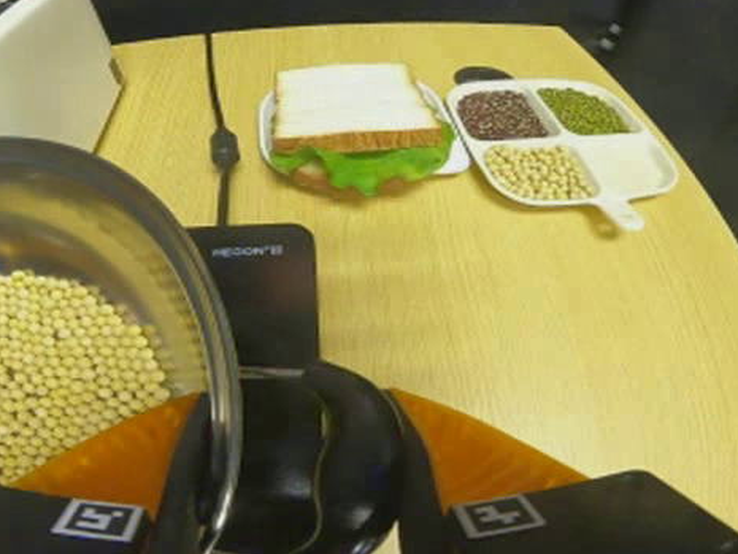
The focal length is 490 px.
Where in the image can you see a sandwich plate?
(361,127)

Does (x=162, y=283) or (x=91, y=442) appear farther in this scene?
(x=162, y=283)

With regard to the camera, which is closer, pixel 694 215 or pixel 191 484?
pixel 191 484

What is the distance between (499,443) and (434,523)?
0.04 metres

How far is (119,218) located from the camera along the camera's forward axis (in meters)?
0.15

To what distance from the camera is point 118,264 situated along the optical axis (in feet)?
0.57

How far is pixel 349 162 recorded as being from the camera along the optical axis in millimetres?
283

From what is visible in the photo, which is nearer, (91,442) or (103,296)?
(91,442)

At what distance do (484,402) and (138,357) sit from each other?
0.526ft

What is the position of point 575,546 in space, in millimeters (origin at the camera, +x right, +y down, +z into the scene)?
(35, 48, 55)

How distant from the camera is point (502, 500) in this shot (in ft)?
0.24

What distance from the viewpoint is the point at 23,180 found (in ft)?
0.50

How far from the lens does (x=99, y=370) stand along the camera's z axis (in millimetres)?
164

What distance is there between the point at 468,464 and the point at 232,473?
57mm

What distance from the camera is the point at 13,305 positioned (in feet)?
0.56

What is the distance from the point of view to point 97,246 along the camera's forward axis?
6.81 inches

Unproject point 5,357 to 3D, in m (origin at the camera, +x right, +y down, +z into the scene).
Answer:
(-0.151, 0.044, 0.157)

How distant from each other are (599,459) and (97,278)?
266mm
